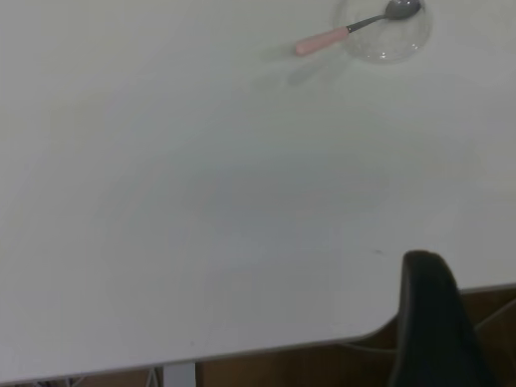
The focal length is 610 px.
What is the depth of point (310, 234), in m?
0.483
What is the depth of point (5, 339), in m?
0.453
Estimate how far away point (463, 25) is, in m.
0.565
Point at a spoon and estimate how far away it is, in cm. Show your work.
Location: (405, 5)
Edges: (296, 45), (420, 1)
Span in the image = sqrt((420 - 296)^2 + (45 - 1)^2) = 132 px
True span ≈ 12.5 cm
Depth = focal length * true span / span in the image = 610 * 12.5 / 132 = 57.8 cm
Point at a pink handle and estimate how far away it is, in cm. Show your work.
Location: (319, 42)
Edges: (295, 51), (348, 30)
Span in the image = sqrt((348 - 295)^2 + (51 - 30)^2) = 57 px
True span ≈ 5.3 cm
Depth = focal length * true span / span in the image = 610 * 5.3 / 57 = 56.7 cm
